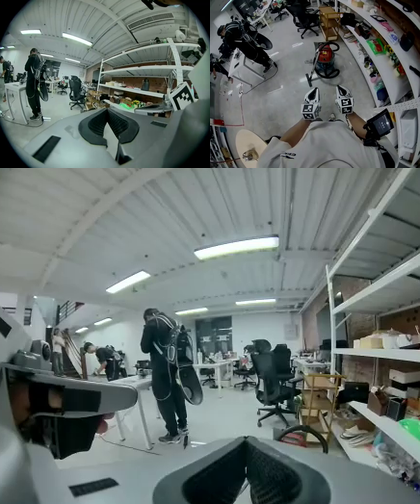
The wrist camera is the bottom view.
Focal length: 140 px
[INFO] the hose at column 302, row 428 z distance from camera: 0.64 metres
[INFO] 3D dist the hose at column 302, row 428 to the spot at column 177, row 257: 3.27 metres
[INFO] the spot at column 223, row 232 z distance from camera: 2.17 metres
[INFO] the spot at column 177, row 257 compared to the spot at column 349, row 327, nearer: The spot at column 349, row 327
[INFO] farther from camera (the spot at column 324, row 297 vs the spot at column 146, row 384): The spot at column 324, row 297
